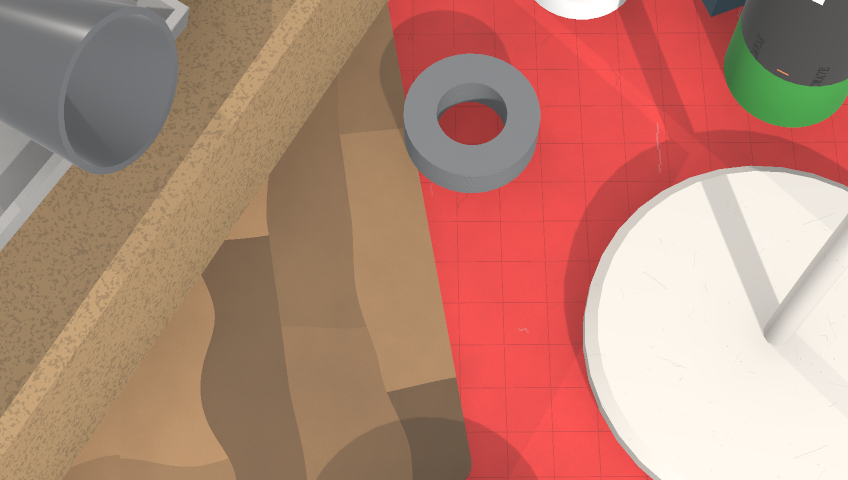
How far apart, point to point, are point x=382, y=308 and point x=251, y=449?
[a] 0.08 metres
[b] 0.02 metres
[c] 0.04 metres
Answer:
a
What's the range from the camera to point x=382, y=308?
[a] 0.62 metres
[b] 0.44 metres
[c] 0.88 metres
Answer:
a
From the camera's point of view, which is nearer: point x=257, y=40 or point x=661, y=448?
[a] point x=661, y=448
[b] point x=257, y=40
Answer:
a
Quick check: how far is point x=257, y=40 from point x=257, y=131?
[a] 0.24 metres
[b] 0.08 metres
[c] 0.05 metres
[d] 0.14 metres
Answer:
b
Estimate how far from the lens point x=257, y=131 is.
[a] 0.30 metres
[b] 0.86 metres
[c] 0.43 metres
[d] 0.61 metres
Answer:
d
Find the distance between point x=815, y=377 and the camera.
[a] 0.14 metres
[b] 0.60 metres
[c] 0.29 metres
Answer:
b
